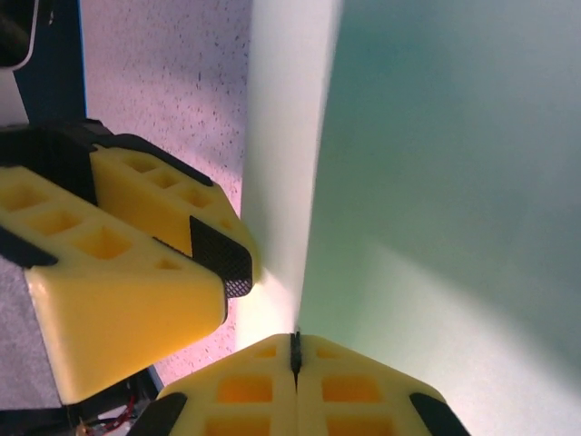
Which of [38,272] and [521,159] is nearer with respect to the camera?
[38,272]

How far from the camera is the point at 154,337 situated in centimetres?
8.2

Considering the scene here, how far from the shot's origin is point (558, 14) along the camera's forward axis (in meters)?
0.078

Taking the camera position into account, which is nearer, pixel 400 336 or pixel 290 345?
pixel 290 345

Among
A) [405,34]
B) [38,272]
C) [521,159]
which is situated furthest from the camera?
[405,34]

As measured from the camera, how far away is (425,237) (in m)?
0.110

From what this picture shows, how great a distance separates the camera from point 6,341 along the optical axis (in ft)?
0.246

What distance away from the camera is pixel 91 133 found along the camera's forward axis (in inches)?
4.76

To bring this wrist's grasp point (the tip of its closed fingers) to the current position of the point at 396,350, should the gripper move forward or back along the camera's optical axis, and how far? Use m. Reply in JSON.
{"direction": "forward", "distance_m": 0.031}

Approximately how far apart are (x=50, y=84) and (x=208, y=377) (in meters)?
0.630

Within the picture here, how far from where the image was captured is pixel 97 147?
115mm

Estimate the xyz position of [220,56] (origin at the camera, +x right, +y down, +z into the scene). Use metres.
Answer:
(-0.040, -0.092, 0.198)

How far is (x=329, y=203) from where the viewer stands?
5.61 inches

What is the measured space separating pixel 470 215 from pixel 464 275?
0.058ft

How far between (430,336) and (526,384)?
28mm

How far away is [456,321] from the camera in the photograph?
105 mm

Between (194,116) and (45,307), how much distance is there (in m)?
0.186

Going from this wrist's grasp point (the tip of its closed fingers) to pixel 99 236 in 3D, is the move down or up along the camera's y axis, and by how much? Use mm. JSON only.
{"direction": "up", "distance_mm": 31}

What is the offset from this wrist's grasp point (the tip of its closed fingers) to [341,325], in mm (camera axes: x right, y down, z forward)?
(19, 8, 52)

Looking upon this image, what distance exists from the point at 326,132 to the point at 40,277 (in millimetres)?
106

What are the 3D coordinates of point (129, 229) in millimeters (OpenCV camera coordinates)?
(-40, 2, 88)

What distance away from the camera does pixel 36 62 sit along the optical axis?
517 mm

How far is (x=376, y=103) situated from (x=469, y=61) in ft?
0.104

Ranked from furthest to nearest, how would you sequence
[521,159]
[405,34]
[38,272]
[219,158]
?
[219,158]
[405,34]
[521,159]
[38,272]

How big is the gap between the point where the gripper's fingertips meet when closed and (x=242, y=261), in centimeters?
3.0

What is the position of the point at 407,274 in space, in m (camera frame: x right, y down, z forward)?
(0.038, 0.018, 0.117)

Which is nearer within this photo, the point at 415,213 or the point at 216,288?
the point at 216,288
